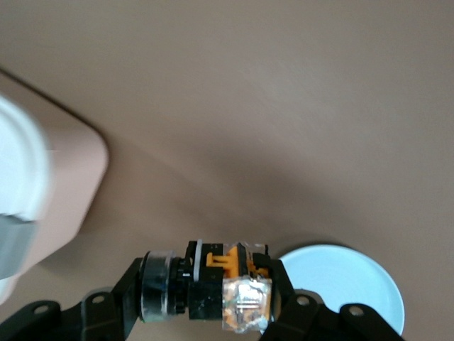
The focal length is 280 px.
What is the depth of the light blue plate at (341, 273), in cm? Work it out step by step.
True span ≈ 15.7 cm
Opposite edges: (281, 258), (402, 301)
Span in pixels = √((402 - 281)² + (301 - 258)²) = 128 px
Depth = focal length · true span / span in pixels = 280 · 15.7 / 128 = 34.3 cm
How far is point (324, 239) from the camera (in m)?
0.356
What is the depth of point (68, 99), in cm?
38.6
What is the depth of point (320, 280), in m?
0.364
